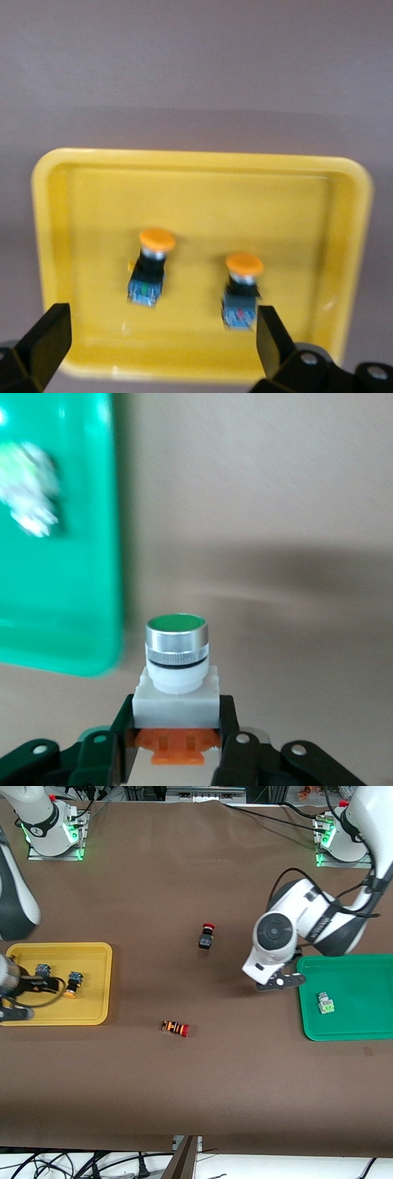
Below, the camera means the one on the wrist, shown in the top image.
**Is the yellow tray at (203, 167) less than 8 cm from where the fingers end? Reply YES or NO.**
NO

